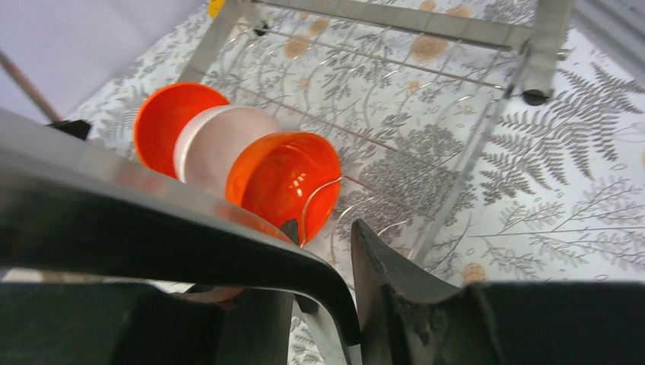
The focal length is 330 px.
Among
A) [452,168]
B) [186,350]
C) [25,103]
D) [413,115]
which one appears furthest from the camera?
[25,103]

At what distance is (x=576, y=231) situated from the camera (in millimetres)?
260

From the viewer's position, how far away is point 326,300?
88 mm

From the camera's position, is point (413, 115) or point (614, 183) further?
point (413, 115)

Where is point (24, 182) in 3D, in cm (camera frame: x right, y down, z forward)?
(-3.6, 0.0, 3.9)

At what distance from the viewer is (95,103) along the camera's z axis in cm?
64.3

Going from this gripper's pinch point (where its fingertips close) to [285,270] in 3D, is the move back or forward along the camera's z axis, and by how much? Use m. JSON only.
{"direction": "back", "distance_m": 0.076}

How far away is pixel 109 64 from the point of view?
621 mm

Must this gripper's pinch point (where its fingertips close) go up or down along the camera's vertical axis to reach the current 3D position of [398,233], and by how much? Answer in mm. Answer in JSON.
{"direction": "down", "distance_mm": 27}

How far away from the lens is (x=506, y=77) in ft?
1.048

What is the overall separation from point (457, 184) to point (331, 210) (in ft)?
0.405

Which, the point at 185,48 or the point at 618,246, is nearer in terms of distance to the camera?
the point at 618,246

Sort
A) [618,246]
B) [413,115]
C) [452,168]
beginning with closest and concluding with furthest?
[618,246] < [452,168] < [413,115]

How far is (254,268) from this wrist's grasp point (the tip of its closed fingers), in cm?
8.4

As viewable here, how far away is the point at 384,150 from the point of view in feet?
1.152

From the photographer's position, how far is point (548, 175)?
0.280m

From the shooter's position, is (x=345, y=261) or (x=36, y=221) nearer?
(x=36, y=221)

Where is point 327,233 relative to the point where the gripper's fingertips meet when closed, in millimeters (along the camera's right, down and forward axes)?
(3, 31, 202)

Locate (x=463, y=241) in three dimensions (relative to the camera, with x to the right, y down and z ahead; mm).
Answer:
(123, 49, 293)

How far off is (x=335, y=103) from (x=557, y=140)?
0.752 feet

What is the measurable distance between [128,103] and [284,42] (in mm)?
328

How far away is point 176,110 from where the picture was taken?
0.357 m

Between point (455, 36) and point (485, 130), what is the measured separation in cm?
11.8

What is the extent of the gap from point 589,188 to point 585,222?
2.8 centimetres

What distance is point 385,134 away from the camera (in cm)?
35.7

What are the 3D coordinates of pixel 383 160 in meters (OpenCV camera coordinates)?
(0.061, -0.027, 0.348)

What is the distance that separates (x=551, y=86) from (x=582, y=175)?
0.291ft
